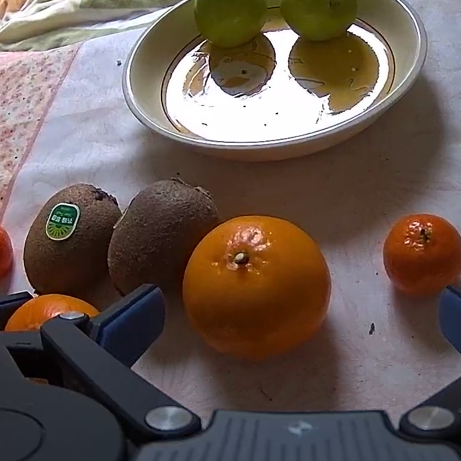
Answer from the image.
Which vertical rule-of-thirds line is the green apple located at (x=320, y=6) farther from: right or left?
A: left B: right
A

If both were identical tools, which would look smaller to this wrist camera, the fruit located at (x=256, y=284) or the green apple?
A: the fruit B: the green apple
B

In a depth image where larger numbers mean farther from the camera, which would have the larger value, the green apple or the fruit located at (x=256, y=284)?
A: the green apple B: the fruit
A

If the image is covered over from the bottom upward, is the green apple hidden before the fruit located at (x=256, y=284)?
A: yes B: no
B

